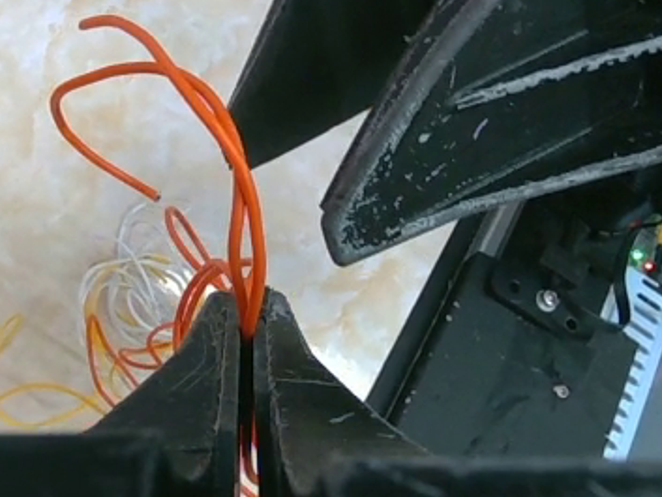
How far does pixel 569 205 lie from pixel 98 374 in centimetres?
29.7

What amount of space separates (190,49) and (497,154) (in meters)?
0.332

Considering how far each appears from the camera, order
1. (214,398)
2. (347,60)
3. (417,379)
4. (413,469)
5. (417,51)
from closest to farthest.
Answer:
(413,469) → (214,398) → (417,51) → (347,60) → (417,379)

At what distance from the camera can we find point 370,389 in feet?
1.345

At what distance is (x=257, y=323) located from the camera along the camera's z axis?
0.124 m

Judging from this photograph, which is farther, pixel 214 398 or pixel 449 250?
pixel 449 250

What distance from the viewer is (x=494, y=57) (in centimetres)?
13.4

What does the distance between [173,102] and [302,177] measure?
0.089m

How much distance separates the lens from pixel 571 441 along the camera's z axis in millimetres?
431

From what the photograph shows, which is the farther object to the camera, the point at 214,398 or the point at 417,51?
the point at 417,51

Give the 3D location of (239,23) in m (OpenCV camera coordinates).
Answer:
(-0.058, -0.142, 0.454)

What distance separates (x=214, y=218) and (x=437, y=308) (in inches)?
5.56

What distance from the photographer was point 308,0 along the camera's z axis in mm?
171

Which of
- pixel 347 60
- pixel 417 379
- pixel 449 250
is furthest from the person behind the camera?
pixel 449 250

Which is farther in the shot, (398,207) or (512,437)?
(512,437)

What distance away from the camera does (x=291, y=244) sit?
42.0 centimetres

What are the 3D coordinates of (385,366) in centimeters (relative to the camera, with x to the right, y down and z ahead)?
(2.9, 6.5, 41.8)

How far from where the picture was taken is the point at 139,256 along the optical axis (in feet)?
1.274

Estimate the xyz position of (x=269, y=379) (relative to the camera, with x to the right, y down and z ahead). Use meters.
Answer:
(-0.008, 0.017, 0.098)

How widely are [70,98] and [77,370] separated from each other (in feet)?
0.507

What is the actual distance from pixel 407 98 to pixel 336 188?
0.021 metres

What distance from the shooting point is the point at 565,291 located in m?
0.456

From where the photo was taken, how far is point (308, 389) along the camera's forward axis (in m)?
0.095
